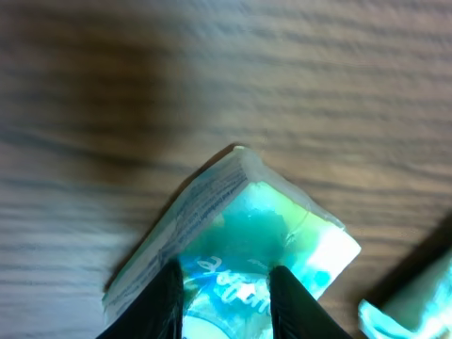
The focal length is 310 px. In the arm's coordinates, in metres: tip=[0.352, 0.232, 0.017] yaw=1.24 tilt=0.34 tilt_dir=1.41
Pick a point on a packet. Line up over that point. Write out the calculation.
Packet: pixel (242, 225)
Going straight down, the gripper lands at: (234, 280)
Error right in the picture ~ 0.003 m
Error up in the picture ~ 0.018 m
Picture right, in the arm's axes = (cos(yaw), sin(yaw)) = (cos(1.24), sin(1.24)) = (0.325, 0.946)
Picture up, in the arm's axes = (-sin(yaw), cos(yaw)) = (-0.946, 0.325)
Move = error right * picture right + error up * picture up = 0.003 * (0.325, 0.946) + 0.018 * (-0.946, 0.325) = (-0.016, 0.009) m
Goal = tip + move = (0.352, 0.232) + (-0.016, 0.009) = (0.336, 0.241) m
Distance to move = sqrt((-0.016)**2 + 0.009**2) = 0.018 m
Lined up already (within 0.02 m)? 0.018 < 0.02, so yes
